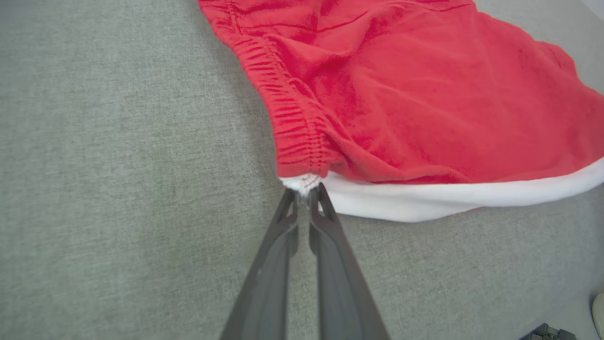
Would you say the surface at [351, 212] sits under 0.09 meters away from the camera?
no
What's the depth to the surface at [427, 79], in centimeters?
~15.4 centimeters
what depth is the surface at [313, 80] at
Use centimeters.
~12.9 centimeters
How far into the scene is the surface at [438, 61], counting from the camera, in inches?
~6.3 inches
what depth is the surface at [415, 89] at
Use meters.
~0.149 meters
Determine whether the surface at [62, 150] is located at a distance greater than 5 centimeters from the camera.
yes
